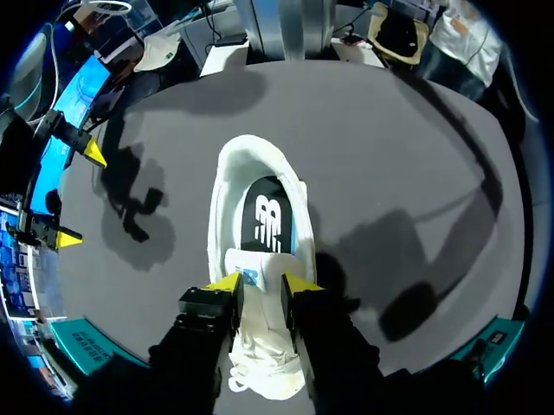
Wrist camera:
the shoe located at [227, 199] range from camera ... 6.1 inches.
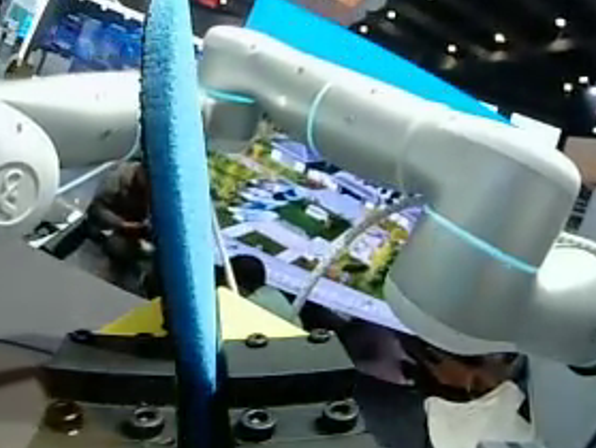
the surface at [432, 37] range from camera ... 284.2 inches.
